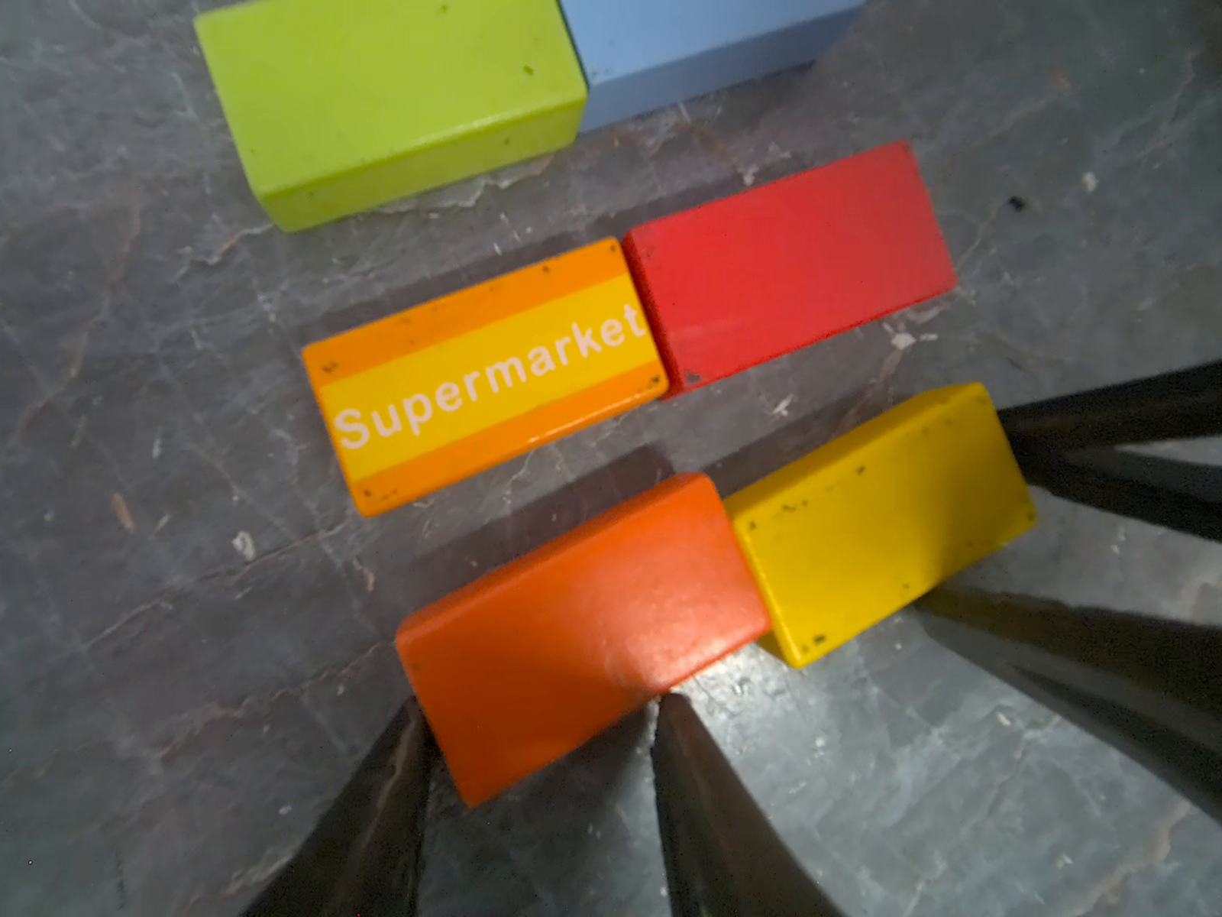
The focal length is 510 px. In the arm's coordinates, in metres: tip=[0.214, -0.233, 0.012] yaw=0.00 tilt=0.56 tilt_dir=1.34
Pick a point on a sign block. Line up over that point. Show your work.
Sign block: at (480, 381)
Going straight down, the gripper lands at: (538, 733)
Offset right in the picture: about -0.011 m
Offset up in the picture: about 0.060 m
Picture right, in the arm's axes = (cos(yaw), sin(yaw)) = (cos(0.00), sin(0.00)) = (1.000, 0.000)
Picture up, in the arm's axes = (-sin(yaw), cos(yaw)) = (0.000, 1.000)
Move = offset right * picture right + offset up * picture up = -0.011 * (1.000, 0.000) + 0.060 * (0.000, 1.000) = (-0.011, 0.060) m
Goal = tip + move = (0.214, -0.233) + (-0.011, 0.060) = (0.203, -0.173) m
Length of the move = sqrt((-0.011)^2 + 0.060^2) = 0.061 m
Lined up to begin with (within 0.02 m)? 0.061 >= 0.02, so no
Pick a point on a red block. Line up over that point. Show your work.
Red block: at (789, 260)
Going straight down, the gripper lands at: (538, 733)
Offset right in the picture: about 0.047 m
Offset up in the picture: about 0.082 m
Picture right, in the arm's axes = (cos(yaw), sin(yaw)) = (cos(0.00), sin(0.00)) = (1.000, 0.000)
Picture up, in the arm's axes = (-sin(yaw), cos(yaw)) = (0.000, 1.000)
Move = offset right * picture right + offset up * picture up = 0.047 * (1.000, 0.000) + 0.082 * (0.000, 1.000) = (0.047, 0.082) m
Goal = tip + move = (0.214, -0.233) + (0.047, 0.082) = (0.261, -0.151) m
Length of the move = sqrt(0.047^2 + 0.082^2) = 0.095 m
Lined up to begin with (within 0.02 m)? 0.095 >= 0.02, so no
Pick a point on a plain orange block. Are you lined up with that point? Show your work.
Plain orange block: at (583, 635)
Going straight down, the gripper lands at: (538, 733)
Offset right in the picture: about 0.006 m
Offset up in the picture: about 0.019 m
Picture right, in the arm's axes = (cos(yaw), sin(yaw)) = (cos(0.00), sin(0.00)) = (1.000, 0.000)
Picture up, in the arm's axes = (-sin(yaw), cos(yaw)) = (0.000, 1.000)
Move = offset right * picture right + offset up * picture up = 0.006 * (1.000, 0.000) + 0.019 * (0.000, 1.000) = (0.006, 0.019) m
Goal = tip + move = (0.214, -0.233) + (0.006, 0.019) = (0.220, -0.214) m
Length of the move = sqrt(0.006^2 + 0.019^2) = 0.01992 m
Lined up (within 0.02 m)? 0.01992 < 0.02, so yes
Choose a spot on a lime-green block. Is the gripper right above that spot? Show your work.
Lime-green block: at (394, 104)
Going straight down, the gripper lands at: (538, 733)
Offset right in the picture: about -0.026 m
Offset up in the picture: about 0.104 m
Picture right, in the arm's axes = (cos(yaw), sin(yaw)) = (cos(0.00), sin(0.00)) = (1.000, 0.000)
Picture up, in the arm's axes = (-sin(yaw), cos(yaw)) = (0.000, 1.000)
Move = offset right * picture right + offset up * picture up = -0.026 * (1.000, 0.000) + 0.104 * (0.000, 1.000) = (-0.026, 0.104) m
Goal = tip + move = (0.214, -0.233) + (-0.026, 0.104) = (0.188, -0.129) m
Length of the move = sqrt((-0.026)^2 + 0.104^2) = 0.107 m
Lined up (within 0.02 m)? 0.107 >= 0.02, so no
